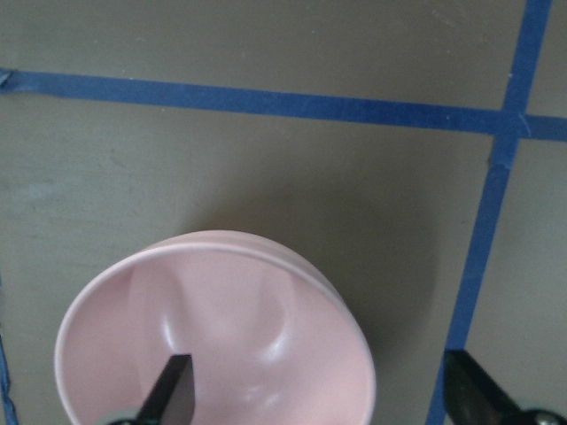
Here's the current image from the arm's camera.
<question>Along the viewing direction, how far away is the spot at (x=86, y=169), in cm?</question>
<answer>18.5</answer>
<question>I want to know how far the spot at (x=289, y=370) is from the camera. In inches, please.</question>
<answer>7.9</answer>
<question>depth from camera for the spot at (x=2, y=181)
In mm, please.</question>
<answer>188</answer>
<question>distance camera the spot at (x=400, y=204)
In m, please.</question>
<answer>0.183</answer>
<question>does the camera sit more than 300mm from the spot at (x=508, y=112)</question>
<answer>No</answer>
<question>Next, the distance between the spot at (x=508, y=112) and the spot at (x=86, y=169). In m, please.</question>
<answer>0.183</answer>
